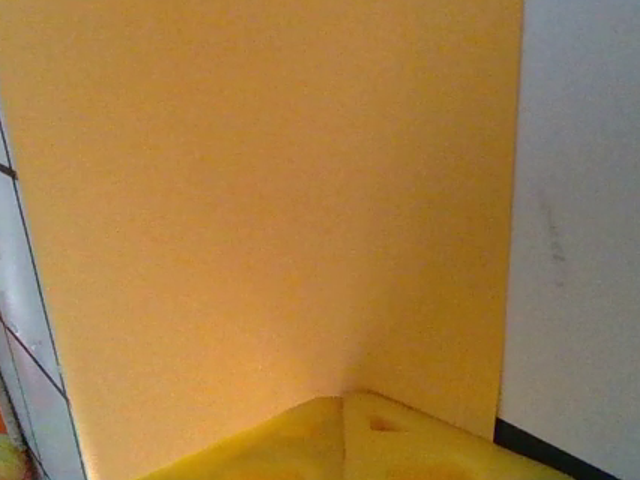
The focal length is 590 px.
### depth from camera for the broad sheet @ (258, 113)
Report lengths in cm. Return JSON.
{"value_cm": 8.8}

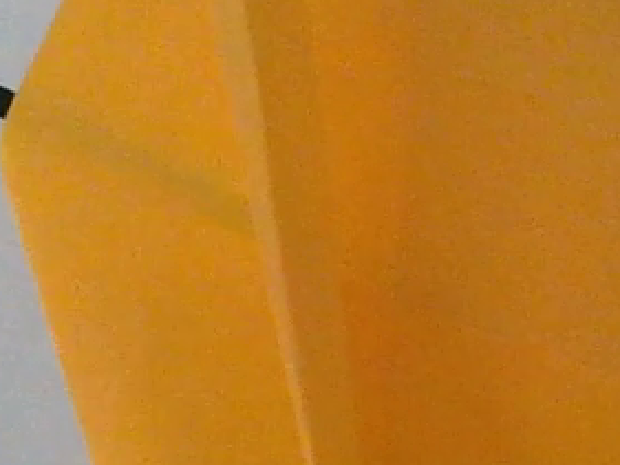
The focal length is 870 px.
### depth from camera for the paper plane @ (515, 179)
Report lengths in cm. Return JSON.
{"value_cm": 10.0}

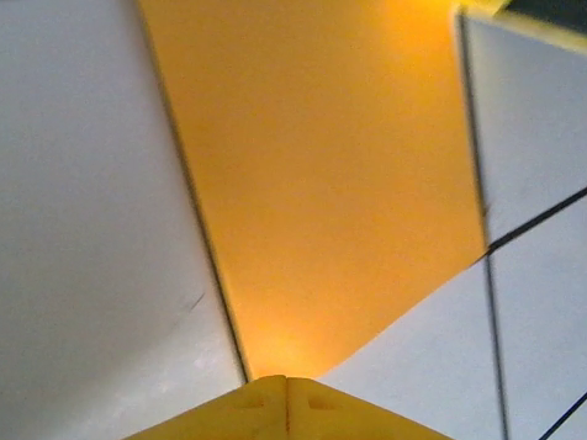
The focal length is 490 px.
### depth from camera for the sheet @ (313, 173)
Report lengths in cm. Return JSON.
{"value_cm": 12.8}

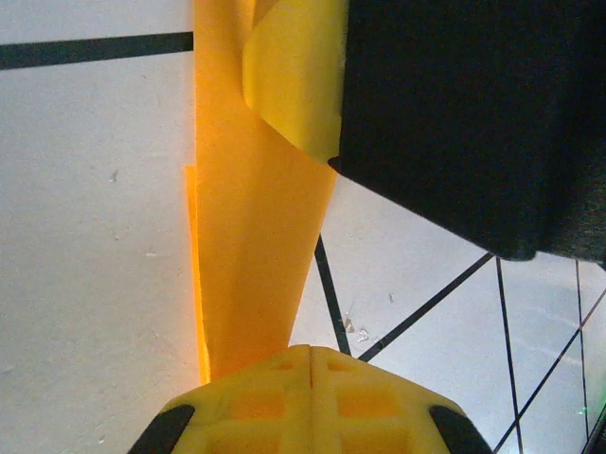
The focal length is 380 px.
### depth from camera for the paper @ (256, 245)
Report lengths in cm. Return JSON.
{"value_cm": 9.2}

